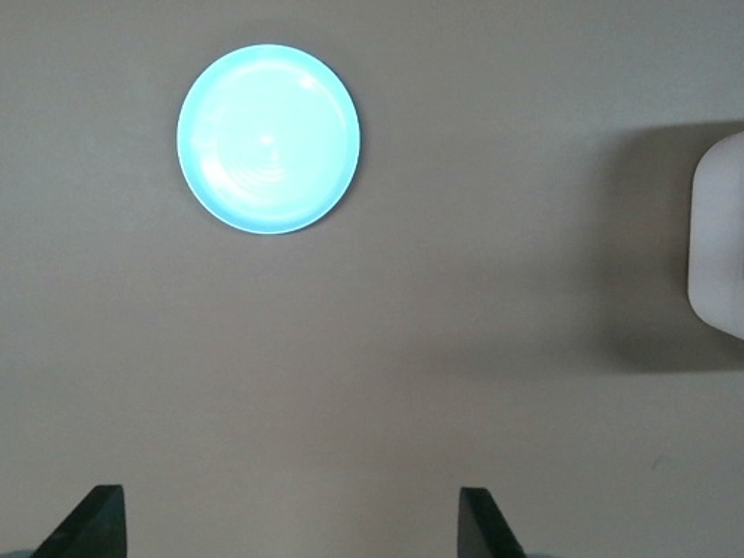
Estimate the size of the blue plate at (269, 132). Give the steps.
Actual size ≈ 18.4 cm
Edges: (268, 46), (268, 232)
Size in pixels = 232 - 46 = 186 px
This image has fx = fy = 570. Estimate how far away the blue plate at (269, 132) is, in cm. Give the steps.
Depth = focal length · actual size / size in pixels = 570 · 18.4 / 186 = 56.4 cm
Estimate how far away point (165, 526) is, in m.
0.659
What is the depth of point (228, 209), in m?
0.589
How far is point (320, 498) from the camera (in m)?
0.646
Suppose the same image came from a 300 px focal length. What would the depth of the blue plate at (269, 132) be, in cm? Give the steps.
Depth = focal length · actual size / size in pixels = 300 · 18.4 / 186 = 29.7 cm
